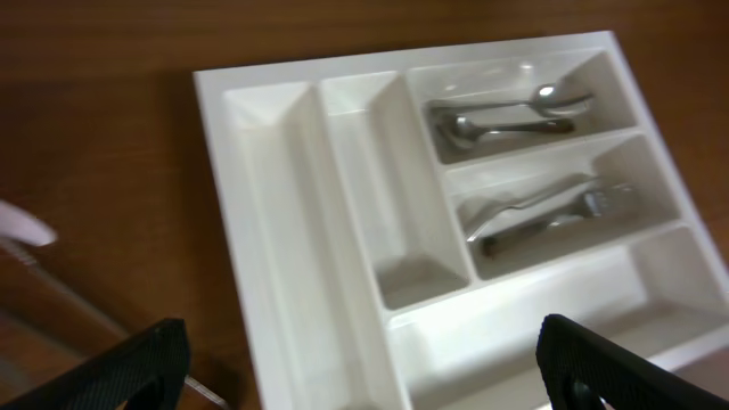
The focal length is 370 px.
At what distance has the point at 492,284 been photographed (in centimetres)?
29.9

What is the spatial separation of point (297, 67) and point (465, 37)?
8.86 inches

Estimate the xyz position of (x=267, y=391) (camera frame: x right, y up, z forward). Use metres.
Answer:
(-0.065, -0.122, 0.241)

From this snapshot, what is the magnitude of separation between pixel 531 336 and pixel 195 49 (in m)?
0.418

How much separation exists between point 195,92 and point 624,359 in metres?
0.365

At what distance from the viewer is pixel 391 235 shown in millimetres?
343

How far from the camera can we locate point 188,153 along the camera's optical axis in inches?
12.70

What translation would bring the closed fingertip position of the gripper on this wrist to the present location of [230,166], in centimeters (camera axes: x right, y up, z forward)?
(-10.2, 6.3, 18.5)

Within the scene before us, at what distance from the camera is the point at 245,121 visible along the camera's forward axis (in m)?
0.328

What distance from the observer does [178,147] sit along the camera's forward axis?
322 millimetres

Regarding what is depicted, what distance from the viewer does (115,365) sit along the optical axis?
0.069m

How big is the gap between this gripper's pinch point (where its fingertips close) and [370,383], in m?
0.230

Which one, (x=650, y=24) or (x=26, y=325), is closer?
(x=26, y=325)

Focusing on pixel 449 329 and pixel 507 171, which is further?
pixel 507 171

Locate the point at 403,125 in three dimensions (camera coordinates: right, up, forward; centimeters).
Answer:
(3.5, 7.4, 34.2)

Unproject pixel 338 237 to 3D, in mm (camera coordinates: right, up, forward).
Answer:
(-23, -26, 307)

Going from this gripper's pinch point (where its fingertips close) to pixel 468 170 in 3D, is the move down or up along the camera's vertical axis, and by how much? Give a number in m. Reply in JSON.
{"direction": "up", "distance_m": 0.066}

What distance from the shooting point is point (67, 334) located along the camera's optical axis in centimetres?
26.6

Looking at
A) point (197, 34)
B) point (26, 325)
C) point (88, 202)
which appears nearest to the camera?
point (26, 325)

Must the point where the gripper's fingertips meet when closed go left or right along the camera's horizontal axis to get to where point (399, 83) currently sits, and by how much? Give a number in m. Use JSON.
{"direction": "right", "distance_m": 0.031}

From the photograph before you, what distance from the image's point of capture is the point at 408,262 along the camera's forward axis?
1.110 feet

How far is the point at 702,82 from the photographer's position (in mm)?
503

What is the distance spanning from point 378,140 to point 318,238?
0.378ft

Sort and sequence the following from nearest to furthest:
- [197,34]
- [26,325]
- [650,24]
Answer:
1. [26,325]
2. [197,34]
3. [650,24]

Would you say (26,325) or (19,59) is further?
(19,59)

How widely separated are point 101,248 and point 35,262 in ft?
0.143

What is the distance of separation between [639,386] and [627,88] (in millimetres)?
433
